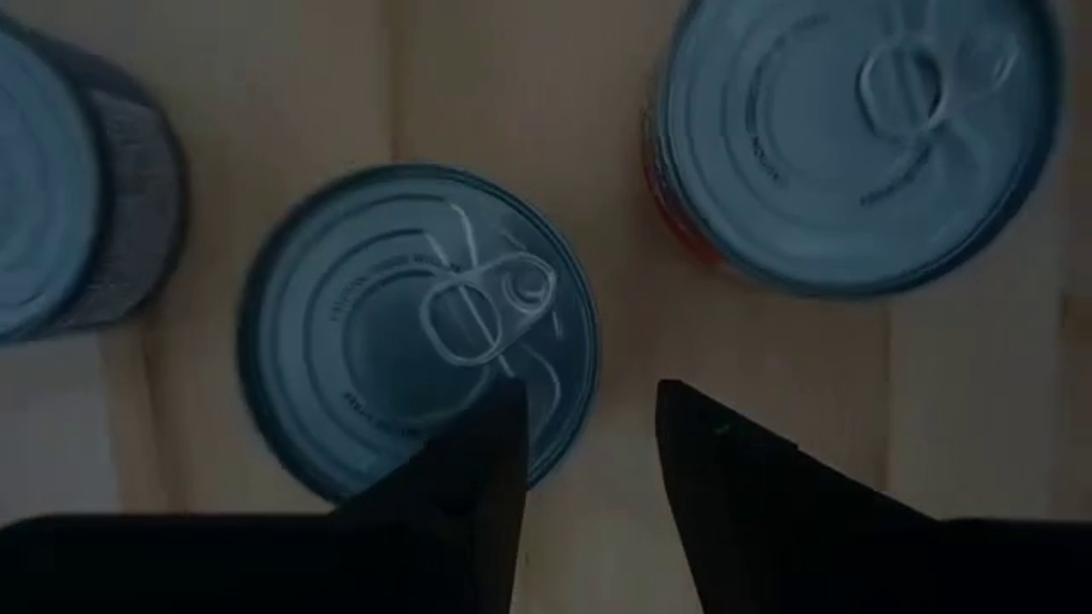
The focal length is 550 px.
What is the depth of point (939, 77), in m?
0.119
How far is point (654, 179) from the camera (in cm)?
14.3
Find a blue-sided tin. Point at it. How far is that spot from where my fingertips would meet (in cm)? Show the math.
Where the fingertips would meet: at (601, 409), depth ≈ 11.0 cm
Blue-sided tin: at (418, 292), depth ≈ 11.8 cm
Forward = object depth - fingertip depth = 11.8 - 11.0 = 0.8 cm
Right of the fingertips ≈ -3.8 cm
Down from the fingertips ≈ -2.3 cm
Distance = sqrt(forward^2 + right^2 + down^2) = sqrt(0.8^2 + (-3.8)^2 + (-2.3)^2) = 4.5 cm
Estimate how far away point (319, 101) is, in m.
0.154
